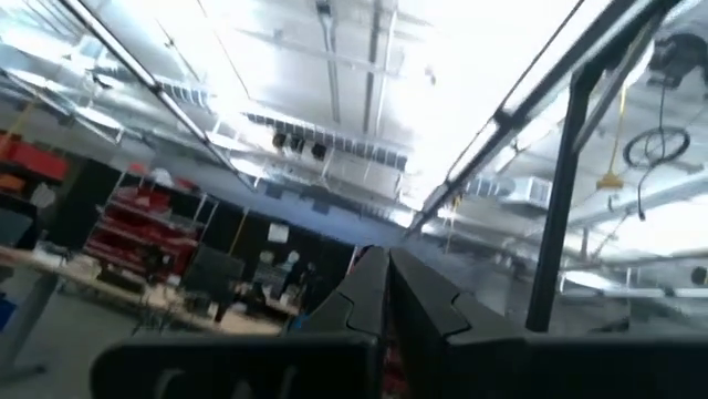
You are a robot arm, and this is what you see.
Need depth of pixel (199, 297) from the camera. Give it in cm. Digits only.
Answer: 221.9
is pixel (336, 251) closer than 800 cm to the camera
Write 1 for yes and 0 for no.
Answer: 1
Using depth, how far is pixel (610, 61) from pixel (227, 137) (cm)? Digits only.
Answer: 460.3
